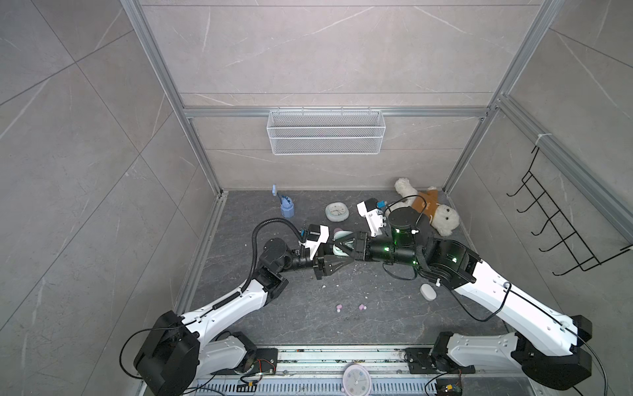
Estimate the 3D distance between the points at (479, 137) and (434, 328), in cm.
78.8
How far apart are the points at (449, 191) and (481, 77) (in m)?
0.56
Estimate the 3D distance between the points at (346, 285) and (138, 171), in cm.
79.1
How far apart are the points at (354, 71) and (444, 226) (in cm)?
71.9
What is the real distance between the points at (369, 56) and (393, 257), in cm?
68.2
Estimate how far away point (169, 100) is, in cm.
87.7
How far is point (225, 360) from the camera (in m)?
0.58
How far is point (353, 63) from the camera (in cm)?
81.2
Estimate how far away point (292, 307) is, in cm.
86.0
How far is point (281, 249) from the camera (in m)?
0.56
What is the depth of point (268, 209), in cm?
116.2
